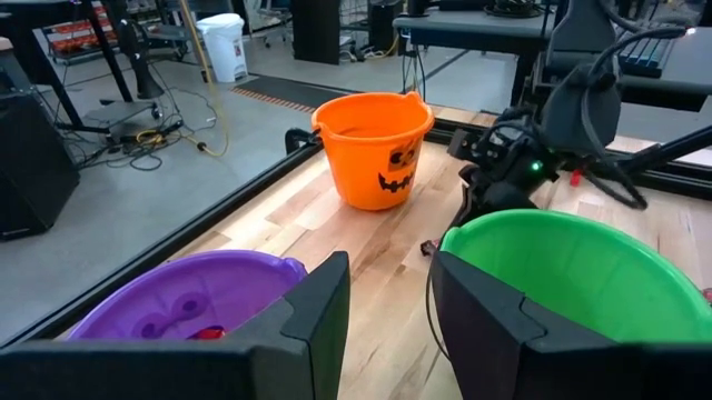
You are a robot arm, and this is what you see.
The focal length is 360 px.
The surface at (494, 302) is at a depth of 7 centimetres.
Comparing the surface at (555, 281) with the surface at (482, 135), the object at greater depth is the surface at (482, 135).
From the lens, the surface at (218, 62) is about 379 centimetres away.
The surface at (110, 173) lies at roughly 241 centimetres from the camera.
The surface at (72, 282) lies at roughly 162 centimetres from the camera.
